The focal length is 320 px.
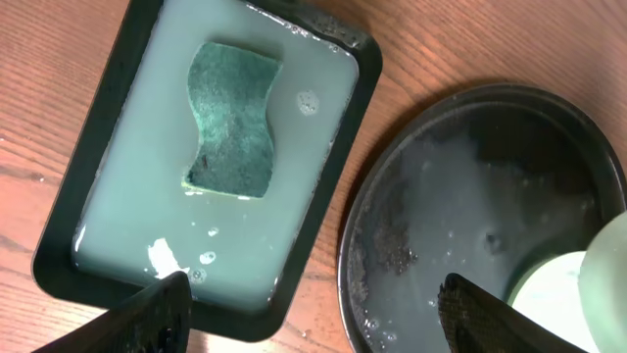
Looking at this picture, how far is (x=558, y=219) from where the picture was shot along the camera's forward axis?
0.37 meters

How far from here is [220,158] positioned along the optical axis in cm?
25.1

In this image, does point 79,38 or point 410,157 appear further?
point 410,157

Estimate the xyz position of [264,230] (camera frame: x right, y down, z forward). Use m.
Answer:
(-0.047, 0.048, 0.288)

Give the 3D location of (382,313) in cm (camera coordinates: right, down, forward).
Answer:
(6.9, 14.0, 32.8)

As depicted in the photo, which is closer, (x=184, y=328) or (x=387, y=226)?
(x=184, y=328)

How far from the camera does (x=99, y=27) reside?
0.800 feet

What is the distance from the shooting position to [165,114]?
0.26m

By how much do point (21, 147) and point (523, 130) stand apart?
46.3 centimetres

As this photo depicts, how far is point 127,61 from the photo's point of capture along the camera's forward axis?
0.23 meters

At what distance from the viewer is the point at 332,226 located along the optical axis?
12.14 inches

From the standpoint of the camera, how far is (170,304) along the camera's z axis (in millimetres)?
83

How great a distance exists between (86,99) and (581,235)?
1.755 ft

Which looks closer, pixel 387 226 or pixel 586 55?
pixel 387 226

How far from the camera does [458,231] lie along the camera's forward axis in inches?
13.35

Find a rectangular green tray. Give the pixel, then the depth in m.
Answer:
[128, 197], 0.258 m

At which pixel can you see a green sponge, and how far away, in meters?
[233, 121], 0.249 meters

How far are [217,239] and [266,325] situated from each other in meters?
0.09
